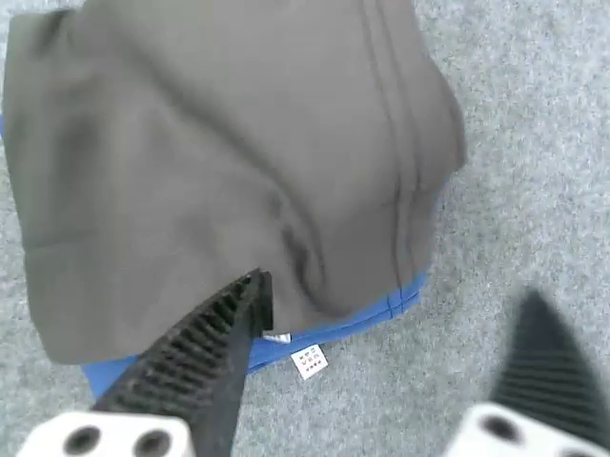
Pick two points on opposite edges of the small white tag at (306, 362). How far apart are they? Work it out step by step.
Real span ≈ 1.5 cm
Edges: (297, 368), (323, 353)
Apparent span = √((323 − 297)² + (368 − 353)²) = 30 px
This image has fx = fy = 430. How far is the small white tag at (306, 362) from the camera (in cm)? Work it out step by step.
Depth = focal length × real span / apparent span = 430 × 1.5 / 30 = 21.5 cm
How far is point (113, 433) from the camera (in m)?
0.07
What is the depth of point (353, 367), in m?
0.22
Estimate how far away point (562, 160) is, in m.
0.24
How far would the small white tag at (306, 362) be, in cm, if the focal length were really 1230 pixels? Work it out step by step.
Depth = focal length × real span / apparent span = 1230 × 1.5 / 30 = 61.5 cm
